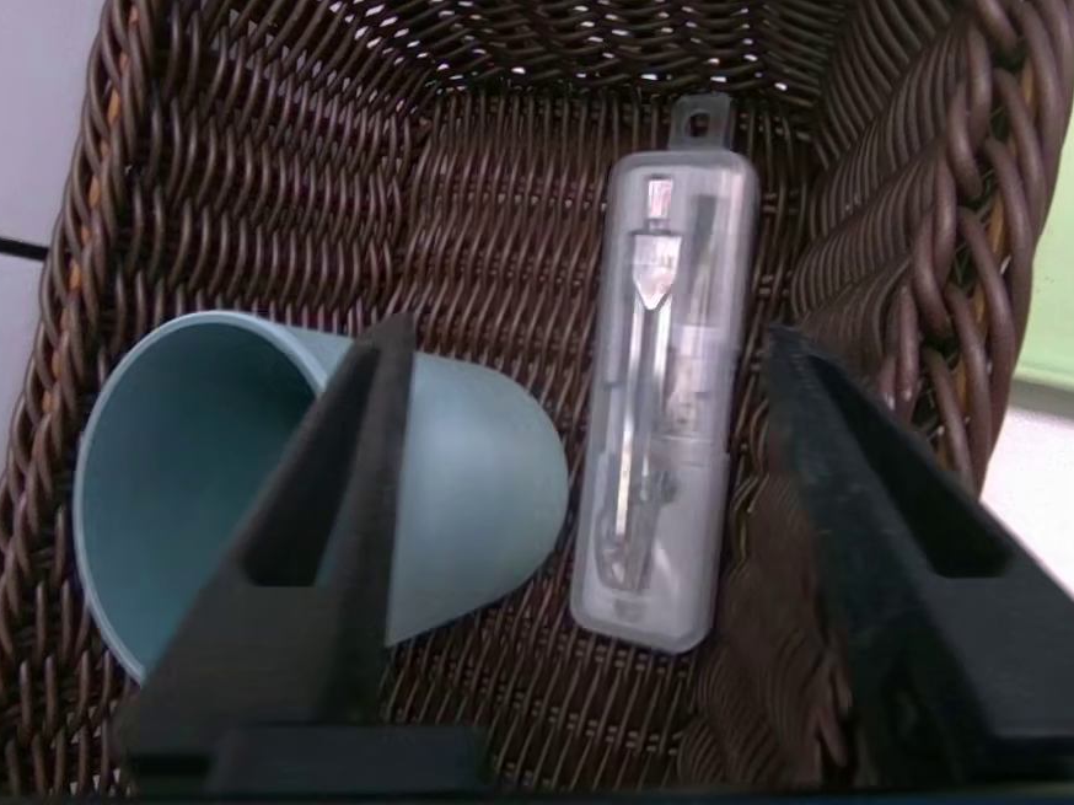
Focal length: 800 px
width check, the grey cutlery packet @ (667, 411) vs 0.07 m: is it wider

Nope

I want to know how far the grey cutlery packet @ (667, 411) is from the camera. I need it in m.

Approximately 0.215 m

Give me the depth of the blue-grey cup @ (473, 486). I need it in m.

Approximately 0.174 m

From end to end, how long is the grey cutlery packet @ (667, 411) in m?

Approximately 0.154 m

